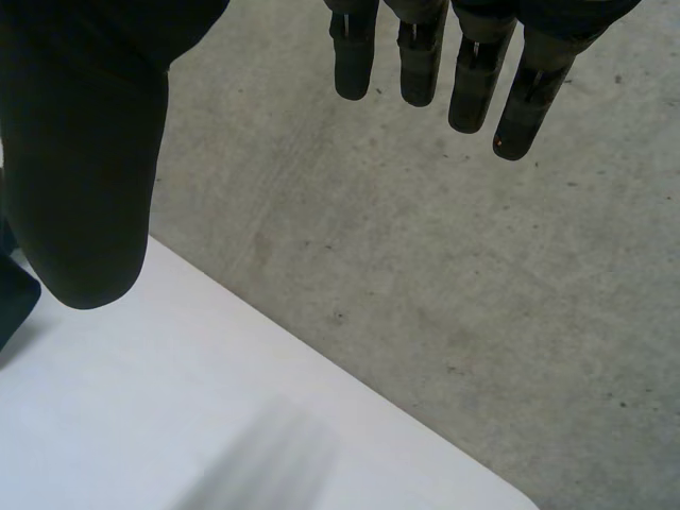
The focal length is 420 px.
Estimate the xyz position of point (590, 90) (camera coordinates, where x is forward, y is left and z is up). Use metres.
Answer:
(0.588, -0.360, 0.228)

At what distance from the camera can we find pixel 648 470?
62.2cm

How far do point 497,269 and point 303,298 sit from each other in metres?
0.323

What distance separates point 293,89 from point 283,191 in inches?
6.69

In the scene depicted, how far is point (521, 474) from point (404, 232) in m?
0.434

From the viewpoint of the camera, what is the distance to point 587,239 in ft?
1.999

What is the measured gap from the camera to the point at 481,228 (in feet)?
2.116

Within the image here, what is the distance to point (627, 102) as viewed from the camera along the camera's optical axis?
1.898 ft

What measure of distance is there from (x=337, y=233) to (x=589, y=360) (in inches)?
17.09

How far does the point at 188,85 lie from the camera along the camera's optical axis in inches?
29.19

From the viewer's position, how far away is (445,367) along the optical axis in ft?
2.237

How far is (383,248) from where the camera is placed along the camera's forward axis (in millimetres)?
687

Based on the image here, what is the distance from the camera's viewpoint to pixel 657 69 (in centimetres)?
56.6

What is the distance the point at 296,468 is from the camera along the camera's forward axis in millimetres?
486

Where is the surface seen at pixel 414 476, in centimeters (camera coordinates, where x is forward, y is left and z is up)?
(57.4, -10.9, -31.1)

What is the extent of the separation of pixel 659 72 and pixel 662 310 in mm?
332

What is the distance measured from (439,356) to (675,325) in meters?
0.336

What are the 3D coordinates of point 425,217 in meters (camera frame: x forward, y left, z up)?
(0.665, -0.141, 0.054)
